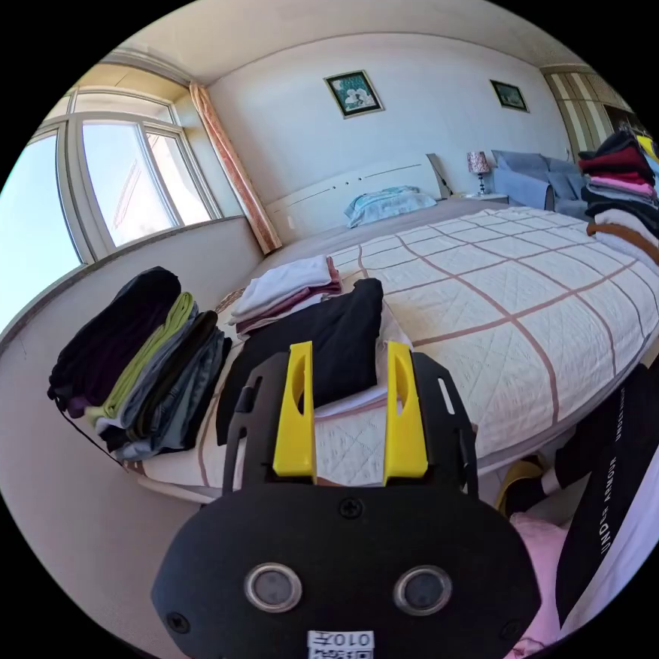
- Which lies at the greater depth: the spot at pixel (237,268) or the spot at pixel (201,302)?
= spot at pixel (237,268)
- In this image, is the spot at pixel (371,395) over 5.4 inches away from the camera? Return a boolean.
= True
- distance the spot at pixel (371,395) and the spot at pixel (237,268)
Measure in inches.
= 68.2
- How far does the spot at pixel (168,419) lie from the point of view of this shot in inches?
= 13.1
